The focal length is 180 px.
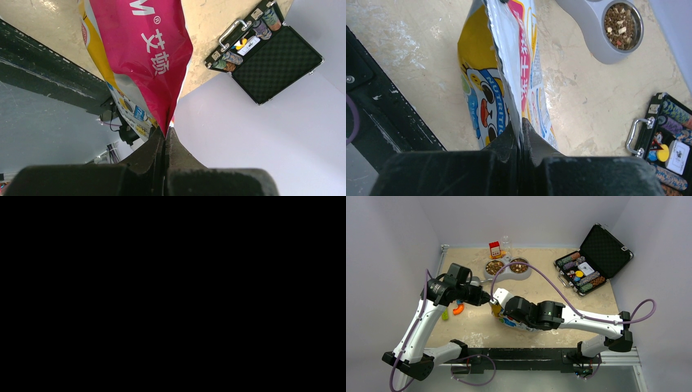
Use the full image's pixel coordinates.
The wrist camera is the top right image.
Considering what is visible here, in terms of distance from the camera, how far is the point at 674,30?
0.558 meters

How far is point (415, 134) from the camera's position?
0.343 m

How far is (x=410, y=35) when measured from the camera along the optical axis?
343mm

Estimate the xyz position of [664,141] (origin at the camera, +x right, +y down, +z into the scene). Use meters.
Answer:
(0.433, 0.124, 0.532)

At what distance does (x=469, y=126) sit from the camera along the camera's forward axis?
37.8 centimetres

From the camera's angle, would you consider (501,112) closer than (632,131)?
Yes

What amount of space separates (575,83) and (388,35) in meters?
0.418

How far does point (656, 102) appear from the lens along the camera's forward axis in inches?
20.10

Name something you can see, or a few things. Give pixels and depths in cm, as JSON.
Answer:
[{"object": "bag", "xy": [508, 69], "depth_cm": 10.7}]

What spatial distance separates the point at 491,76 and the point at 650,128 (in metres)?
0.515

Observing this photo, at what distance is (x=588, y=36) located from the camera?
455 millimetres

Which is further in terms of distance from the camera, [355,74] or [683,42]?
[683,42]

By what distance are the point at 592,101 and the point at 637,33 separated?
0.214m

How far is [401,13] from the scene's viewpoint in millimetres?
338

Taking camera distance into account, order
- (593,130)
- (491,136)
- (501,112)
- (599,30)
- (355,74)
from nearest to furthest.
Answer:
(501,112), (491,136), (355,74), (599,30), (593,130)

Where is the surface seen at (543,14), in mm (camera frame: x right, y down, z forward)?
(51, -211, 431)

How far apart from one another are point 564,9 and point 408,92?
406 mm

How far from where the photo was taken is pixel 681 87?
1.926ft
